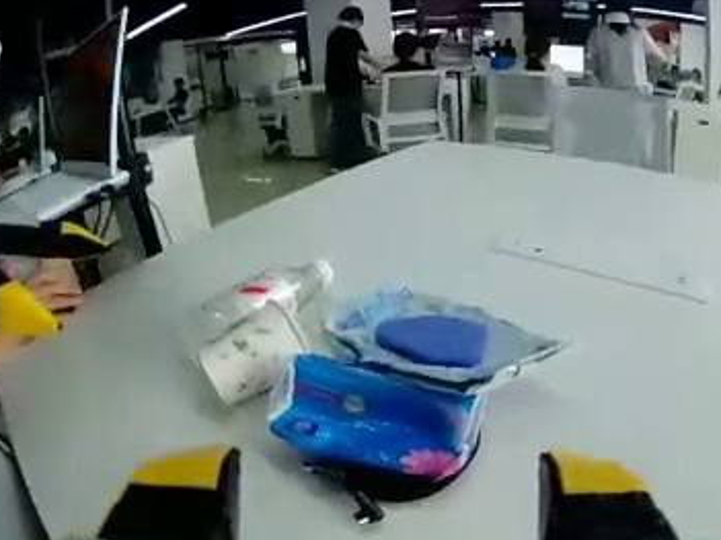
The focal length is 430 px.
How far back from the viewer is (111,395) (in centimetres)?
35.8

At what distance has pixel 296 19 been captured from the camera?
5.655 metres

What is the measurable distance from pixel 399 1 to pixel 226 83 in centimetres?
293.3

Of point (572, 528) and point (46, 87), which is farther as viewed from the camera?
point (46, 87)

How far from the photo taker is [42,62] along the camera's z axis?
1.067m

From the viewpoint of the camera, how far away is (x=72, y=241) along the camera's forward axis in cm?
29.5

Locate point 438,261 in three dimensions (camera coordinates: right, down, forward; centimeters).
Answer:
(9.8, -1.0, 53.7)

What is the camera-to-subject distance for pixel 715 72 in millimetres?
3432

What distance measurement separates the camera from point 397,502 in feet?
0.811

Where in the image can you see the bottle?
(257, 296)

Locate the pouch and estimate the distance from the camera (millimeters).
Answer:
(374,409), 289 millimeters

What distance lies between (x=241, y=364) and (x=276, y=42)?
6.325m

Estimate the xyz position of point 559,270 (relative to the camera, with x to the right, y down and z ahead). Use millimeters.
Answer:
(243, 0, 489)

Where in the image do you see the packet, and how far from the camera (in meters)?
(430, 337), 0.341 meters

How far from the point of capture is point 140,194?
702 millimetres

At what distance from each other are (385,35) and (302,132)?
256.7 cm

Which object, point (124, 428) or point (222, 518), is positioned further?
point (124, 428)

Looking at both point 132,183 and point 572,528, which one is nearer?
point 572,528

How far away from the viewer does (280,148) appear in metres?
4.808

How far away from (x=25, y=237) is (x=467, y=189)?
0.711m
